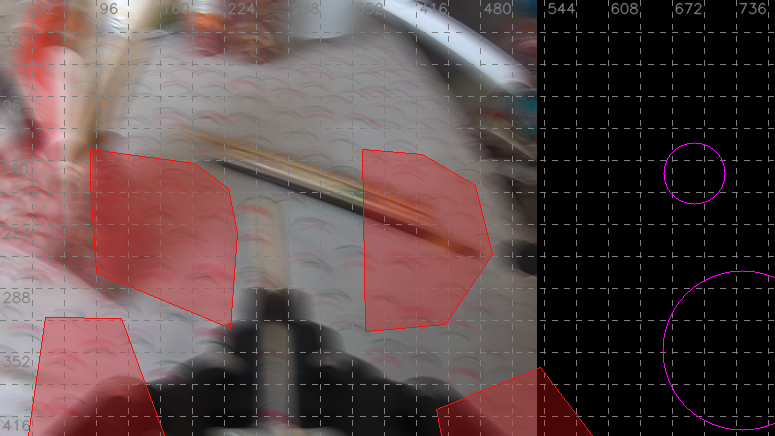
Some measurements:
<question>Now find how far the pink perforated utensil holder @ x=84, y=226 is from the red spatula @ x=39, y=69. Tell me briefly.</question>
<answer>Around 3.4 inches, point to point.</answer>
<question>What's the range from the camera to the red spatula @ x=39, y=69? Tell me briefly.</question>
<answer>Roughly 4.4 inches.</answer>
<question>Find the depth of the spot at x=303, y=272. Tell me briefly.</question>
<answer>Maybe 8.8 inches.</answer>
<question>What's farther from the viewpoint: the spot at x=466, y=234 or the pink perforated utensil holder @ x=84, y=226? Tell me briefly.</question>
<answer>The spot at x=466, y=234, I'd say.</answer>
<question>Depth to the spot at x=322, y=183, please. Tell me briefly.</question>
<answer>The camera is 10.2 inches from the spot at x=322, y=183.</answer>
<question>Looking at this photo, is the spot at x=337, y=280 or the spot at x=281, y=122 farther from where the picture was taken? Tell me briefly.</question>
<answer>The spot at x=281, y=122 sits farther back.</answer>
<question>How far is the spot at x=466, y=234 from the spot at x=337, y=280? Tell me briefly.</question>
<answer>Around 5.6 inches, point to point.</answer>
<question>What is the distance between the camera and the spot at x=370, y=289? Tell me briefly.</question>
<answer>Somewhere near 8.7 inches.</answer>
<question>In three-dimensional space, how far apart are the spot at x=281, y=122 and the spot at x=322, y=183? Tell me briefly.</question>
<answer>It comes to 3.1 inches.</answer>
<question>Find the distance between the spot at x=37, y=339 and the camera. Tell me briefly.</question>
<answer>I'd say 6.9 inches.</answer>
